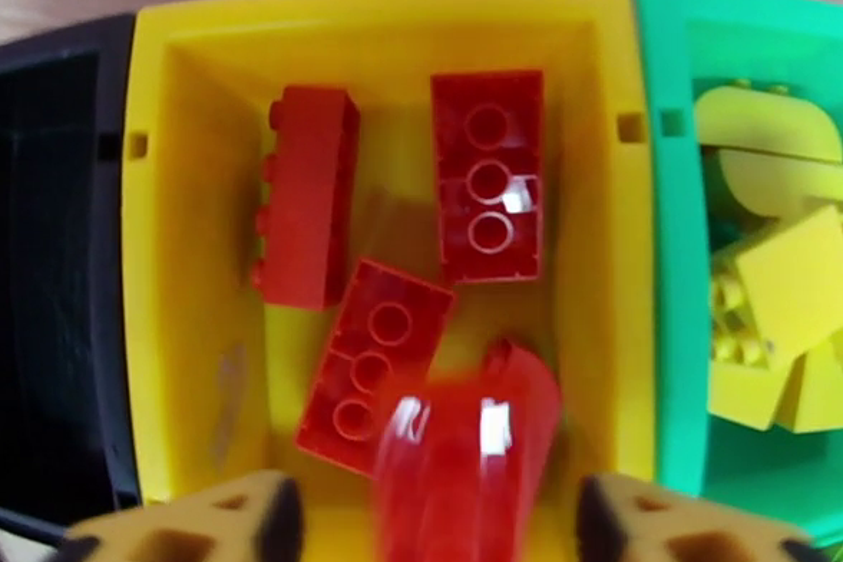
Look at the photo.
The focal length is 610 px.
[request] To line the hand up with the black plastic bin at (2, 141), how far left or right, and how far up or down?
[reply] Move 7.3 inches left and 0.6 inches up.
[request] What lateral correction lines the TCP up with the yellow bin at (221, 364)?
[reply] Best guess: 2.5 inches left.
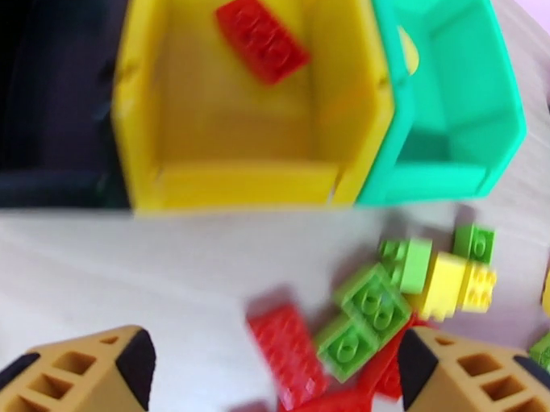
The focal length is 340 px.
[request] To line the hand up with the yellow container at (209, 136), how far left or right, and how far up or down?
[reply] Move 1.6 inches left and 0.6 inches up.
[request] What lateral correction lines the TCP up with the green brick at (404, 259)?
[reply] Best guess: 3.1 inches right.
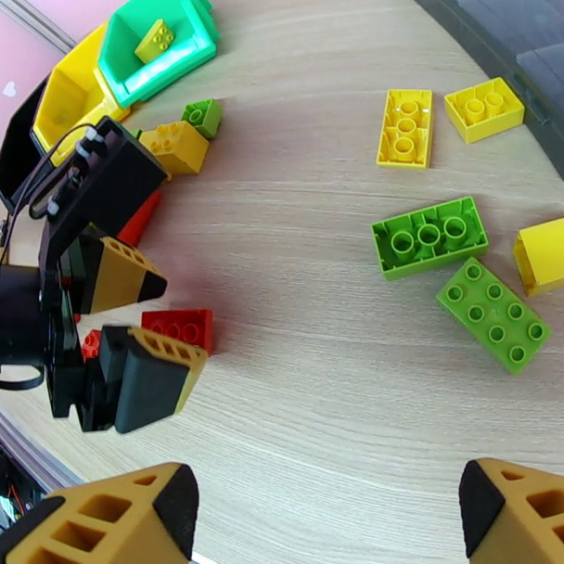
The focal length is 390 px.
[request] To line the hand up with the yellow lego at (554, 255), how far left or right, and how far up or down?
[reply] Move 4.8 inches right and 0.8 inches up.
